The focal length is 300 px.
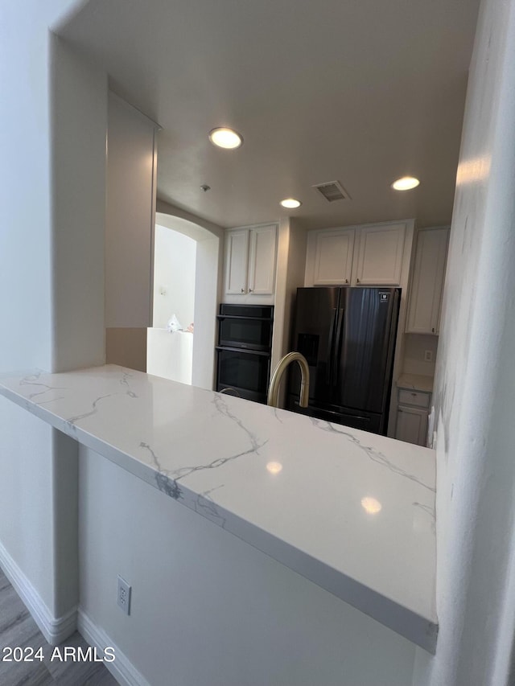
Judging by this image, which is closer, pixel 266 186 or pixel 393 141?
pixel 393 141

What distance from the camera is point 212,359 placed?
3.30m

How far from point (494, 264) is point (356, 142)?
158cm

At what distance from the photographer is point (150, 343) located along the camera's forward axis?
4539 millimetres

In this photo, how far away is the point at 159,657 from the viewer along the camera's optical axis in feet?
3.09

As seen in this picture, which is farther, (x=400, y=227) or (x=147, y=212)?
(x=400, y=227)

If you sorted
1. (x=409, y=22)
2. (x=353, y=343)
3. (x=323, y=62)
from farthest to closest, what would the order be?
(x=353, y=343)
(x=323, y=62)
(x=409, y=22)

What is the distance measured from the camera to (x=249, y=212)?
270 cm

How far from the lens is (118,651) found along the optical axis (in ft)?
3.53

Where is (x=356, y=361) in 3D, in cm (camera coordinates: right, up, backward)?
(85, -16, -257)

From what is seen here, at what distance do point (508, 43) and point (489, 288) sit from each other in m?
0.23

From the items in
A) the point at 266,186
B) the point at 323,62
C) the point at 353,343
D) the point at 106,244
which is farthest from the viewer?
the point at 353,343

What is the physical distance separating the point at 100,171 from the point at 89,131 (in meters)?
0.13

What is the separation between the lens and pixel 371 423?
2.52m

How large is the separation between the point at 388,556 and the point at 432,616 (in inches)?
2.9

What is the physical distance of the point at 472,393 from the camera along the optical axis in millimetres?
288

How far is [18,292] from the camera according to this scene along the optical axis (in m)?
1.21

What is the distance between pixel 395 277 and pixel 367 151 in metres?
1.36

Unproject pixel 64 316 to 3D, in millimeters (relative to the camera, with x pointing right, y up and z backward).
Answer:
(-701, 97, -1092)

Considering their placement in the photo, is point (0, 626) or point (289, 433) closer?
point (289, 433)

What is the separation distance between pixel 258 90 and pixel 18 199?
103cm

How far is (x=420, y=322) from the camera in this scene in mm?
2828

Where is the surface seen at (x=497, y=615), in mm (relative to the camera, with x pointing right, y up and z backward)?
(222, -252, -277)
